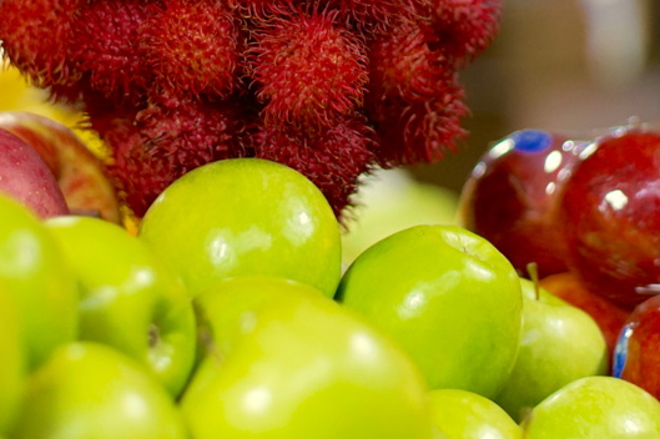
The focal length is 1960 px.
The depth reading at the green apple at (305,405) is 0.61 meters.
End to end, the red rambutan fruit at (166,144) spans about 0.06 meters.
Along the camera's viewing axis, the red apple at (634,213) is 0.88 meters out.
